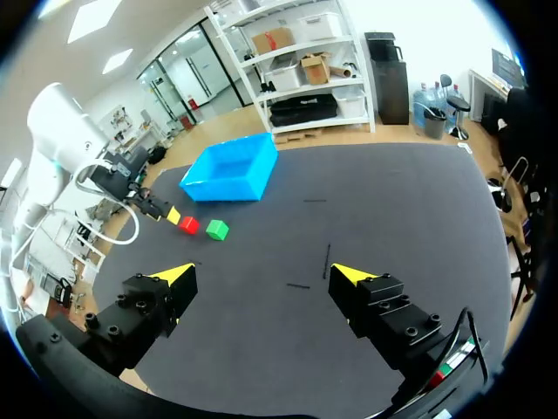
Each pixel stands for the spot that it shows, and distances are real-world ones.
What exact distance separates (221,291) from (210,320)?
0.058 m

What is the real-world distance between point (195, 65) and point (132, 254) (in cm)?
407.8

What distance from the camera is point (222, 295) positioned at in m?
0.287

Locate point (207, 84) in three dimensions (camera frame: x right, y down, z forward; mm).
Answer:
(-1316, -2566, 3218)

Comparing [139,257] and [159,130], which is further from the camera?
[159,130]

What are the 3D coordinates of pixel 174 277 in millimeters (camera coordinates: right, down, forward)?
(-51, 40, 84)

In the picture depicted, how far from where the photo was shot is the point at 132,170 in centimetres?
25.5

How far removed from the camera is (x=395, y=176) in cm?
30.4

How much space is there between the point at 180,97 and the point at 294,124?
3.392 meters

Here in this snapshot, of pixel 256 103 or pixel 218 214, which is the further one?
pixel 256 103

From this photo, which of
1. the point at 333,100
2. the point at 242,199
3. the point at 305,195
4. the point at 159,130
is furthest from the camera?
the point at 159,130

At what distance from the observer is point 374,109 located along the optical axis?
1.649 metres

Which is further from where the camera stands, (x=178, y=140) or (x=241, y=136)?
(x=178, y=140)

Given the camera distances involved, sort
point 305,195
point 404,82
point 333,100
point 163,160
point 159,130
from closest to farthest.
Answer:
point 305,195 < point 404,82 < point 333,100 < point 163,160 < point 159,130

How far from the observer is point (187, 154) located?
2906 mm

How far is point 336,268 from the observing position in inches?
4.03

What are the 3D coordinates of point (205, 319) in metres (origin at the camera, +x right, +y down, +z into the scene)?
(-0.111, 0.204, 0.263)

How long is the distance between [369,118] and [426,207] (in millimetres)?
1606

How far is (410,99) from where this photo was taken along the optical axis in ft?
4.092

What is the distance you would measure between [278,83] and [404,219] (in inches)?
64.10

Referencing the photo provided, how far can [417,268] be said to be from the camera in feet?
0.626

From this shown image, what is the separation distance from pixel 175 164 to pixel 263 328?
3152 mm

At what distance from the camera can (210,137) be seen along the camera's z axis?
2946 mm
